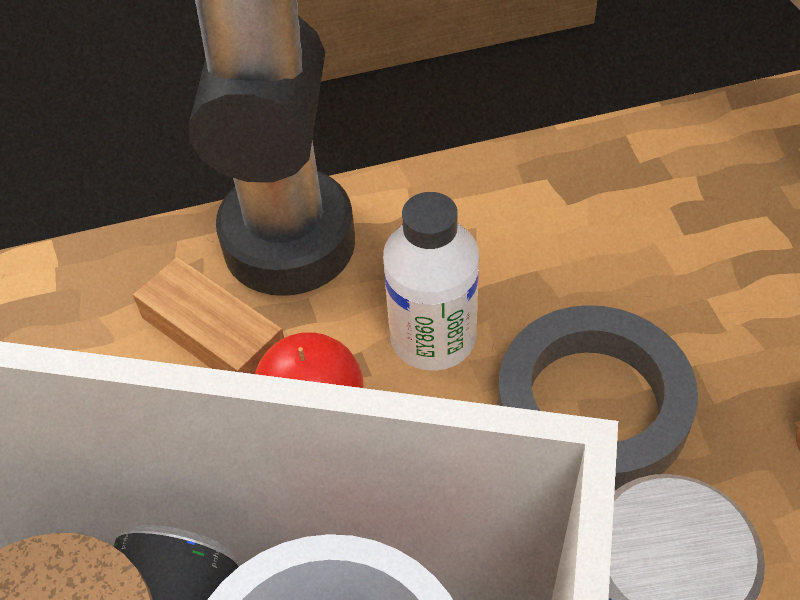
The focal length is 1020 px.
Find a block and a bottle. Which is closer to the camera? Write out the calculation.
Block: at (206, 319), depth ≈ 62.5 cm
Bottle: at (431, 284), depth ≈ 56.1 cm
Compare the depths: 56.1 < 62.5
Answer: bottle
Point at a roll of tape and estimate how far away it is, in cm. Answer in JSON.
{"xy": [622, 345], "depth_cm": 61.4}
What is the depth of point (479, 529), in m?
0.42
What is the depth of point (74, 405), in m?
0.39
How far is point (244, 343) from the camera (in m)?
0.61
